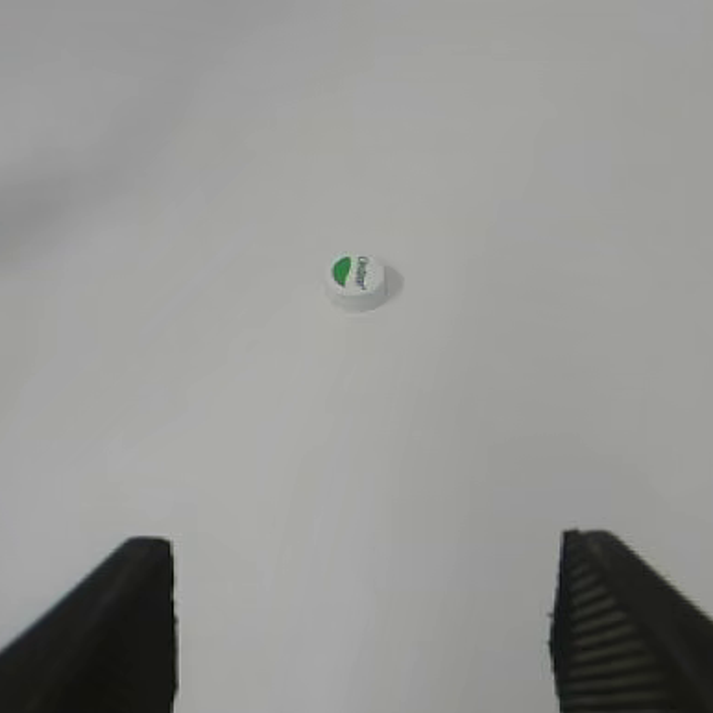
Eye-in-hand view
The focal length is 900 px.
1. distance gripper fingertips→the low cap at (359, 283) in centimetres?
34.2 centimeters
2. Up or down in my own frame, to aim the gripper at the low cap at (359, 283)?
down
